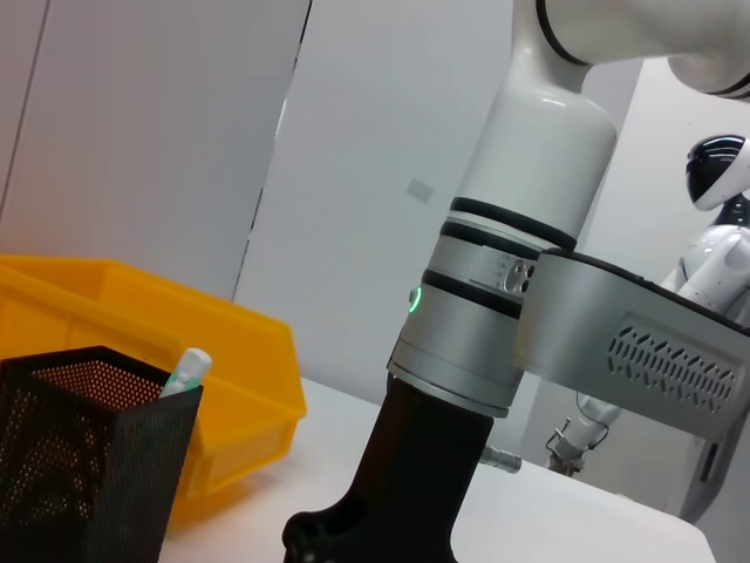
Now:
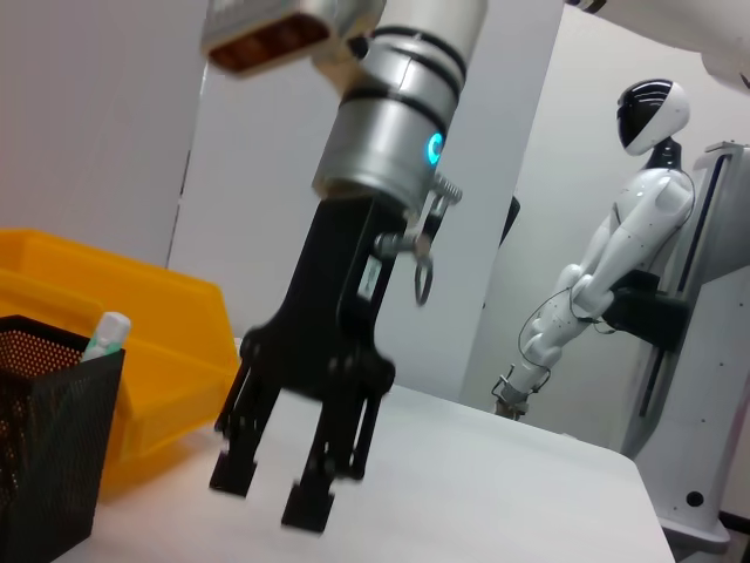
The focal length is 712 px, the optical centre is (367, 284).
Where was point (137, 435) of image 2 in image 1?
[206, 472]
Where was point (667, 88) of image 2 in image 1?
[739, 144]
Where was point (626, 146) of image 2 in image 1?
[695, 200]
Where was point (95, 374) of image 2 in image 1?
[173, 410]
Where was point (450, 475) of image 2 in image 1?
[512, 535]
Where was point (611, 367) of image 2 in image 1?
[671, 428]
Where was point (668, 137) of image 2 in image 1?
[739, 194]
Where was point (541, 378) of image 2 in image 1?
[599, 435]
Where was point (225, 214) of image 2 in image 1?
[292, 252]
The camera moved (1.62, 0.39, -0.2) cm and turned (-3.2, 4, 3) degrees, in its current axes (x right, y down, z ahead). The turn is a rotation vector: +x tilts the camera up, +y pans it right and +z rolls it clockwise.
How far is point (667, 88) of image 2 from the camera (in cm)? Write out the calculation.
Same point in image 1: (739, 144)
Lens distortion: small
With the camera's turn undone = (739, 144) rotated by (3.2, -4, -3) degrees = (674, 90)
Shift in x = 674 − 667 = 7 px, too small to triangulate
Depth by eye ≈ 191.0 cm
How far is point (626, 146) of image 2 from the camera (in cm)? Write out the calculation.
Same point in image 1: (695, 200)
Lens distortion: small
With the camera's turn undone = (695, 200) rotated by (3.2, -4, -3) degrees = (633, 147)
Shift in x = 633 − 626 = 7 px, too small to triangulate
Depth by eye ≈ 198.3 cm
